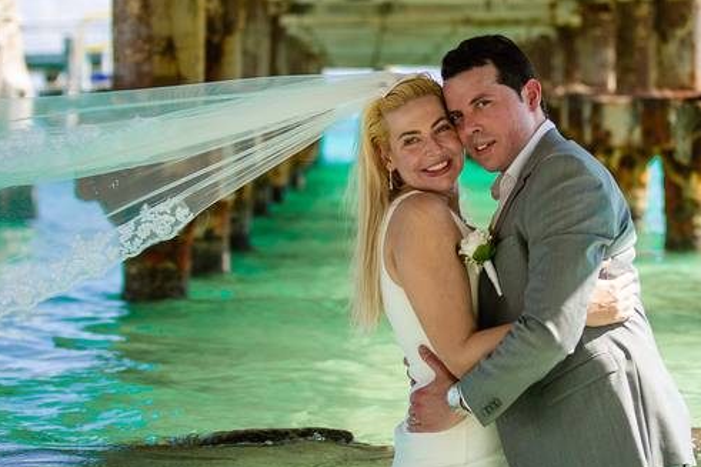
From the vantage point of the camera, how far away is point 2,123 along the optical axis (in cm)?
624

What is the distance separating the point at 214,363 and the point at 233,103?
408 cm

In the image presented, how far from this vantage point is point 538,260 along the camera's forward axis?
14.1 ft

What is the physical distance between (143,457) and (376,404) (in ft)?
6.94

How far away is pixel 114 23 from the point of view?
40.3ft

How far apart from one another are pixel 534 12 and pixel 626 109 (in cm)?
1078

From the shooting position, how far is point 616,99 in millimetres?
15932

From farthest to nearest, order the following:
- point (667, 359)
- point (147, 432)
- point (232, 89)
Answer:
point (667, 359) > point (147, 432) > point (232, 89)

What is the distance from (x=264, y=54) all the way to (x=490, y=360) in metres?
17.7

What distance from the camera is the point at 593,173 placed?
4358mm

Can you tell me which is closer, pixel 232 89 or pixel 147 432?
pixel 232 89

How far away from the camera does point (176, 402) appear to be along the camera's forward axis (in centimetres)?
856

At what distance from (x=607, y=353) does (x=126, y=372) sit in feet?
18.1

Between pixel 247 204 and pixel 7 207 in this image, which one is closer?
pixel 7 207

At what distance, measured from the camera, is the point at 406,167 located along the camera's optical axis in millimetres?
4634

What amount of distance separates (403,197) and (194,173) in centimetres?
165

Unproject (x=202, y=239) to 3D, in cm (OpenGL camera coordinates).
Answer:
(-129, -5, -1419)

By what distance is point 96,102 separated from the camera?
627 centimetres

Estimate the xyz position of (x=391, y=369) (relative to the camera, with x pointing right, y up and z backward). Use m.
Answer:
(0.25, -0.80, -9.51)

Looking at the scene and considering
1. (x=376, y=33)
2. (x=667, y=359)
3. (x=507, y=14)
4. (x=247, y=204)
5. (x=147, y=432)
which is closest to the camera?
(x=147, y=432)

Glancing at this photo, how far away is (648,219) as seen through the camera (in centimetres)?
2692

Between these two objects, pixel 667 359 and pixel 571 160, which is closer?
pixel 571 160

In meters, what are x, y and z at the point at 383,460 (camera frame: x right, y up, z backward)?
(0.13, -0.89, -6.38)
